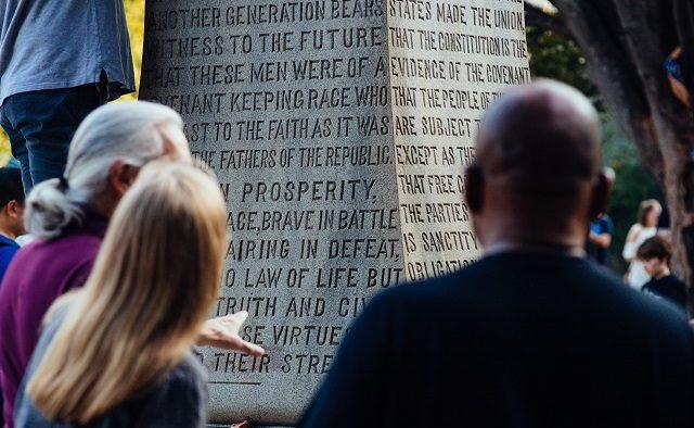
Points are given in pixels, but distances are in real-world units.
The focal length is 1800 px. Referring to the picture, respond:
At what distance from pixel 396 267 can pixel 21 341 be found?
9.75 feet

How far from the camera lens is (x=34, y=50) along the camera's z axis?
6695 mm

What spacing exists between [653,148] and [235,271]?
9.12 metres

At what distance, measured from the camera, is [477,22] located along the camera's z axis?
7.57 m

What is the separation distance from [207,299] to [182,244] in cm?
12

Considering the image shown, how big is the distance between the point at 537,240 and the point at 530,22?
13.5 meters

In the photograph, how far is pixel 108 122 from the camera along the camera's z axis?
424 cm

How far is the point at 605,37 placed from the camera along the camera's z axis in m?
15.4

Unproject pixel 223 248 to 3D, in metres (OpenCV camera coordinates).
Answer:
(-0.24, 0.07, 3.50)

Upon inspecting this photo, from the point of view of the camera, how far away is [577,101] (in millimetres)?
3184

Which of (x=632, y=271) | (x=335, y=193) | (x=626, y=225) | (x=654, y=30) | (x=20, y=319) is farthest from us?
(x=626, y=225)

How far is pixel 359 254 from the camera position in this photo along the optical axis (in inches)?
273

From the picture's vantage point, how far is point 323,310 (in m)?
6.99

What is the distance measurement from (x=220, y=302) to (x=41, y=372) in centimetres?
392

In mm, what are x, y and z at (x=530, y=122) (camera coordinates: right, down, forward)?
(319, -159, 3127)

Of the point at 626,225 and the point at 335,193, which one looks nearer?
the point at 335,193

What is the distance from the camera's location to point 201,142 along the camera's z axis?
7383 millimetres

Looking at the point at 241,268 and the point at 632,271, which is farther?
the point at 632,271

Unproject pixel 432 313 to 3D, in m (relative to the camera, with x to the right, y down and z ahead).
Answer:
(0.14, 0.16, 2.99)

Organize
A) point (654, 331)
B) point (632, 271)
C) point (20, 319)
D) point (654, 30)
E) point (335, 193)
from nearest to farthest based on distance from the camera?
point (654, 331), point (20, 319), point (335, 193), point (654, 30), point (632, 271)

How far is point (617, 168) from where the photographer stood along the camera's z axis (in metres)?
46.5

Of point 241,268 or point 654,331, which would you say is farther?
point 241,268

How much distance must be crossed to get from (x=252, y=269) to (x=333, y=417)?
166 inches
